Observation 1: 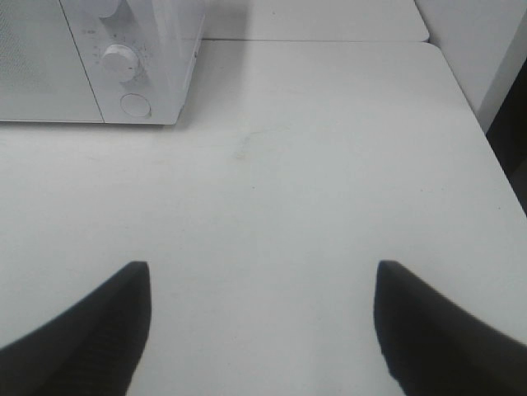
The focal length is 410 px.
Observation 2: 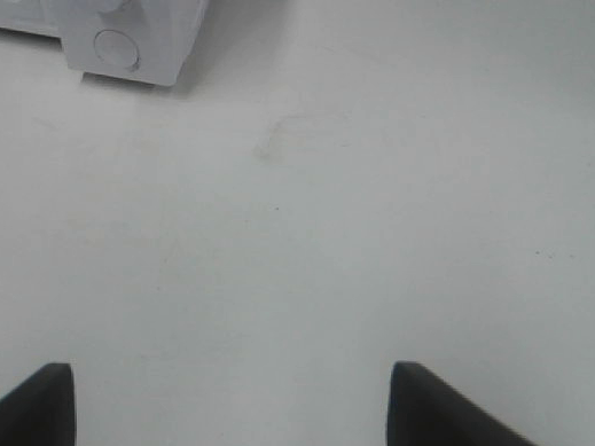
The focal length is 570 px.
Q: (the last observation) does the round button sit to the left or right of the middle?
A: Left
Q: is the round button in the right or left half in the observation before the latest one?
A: Left
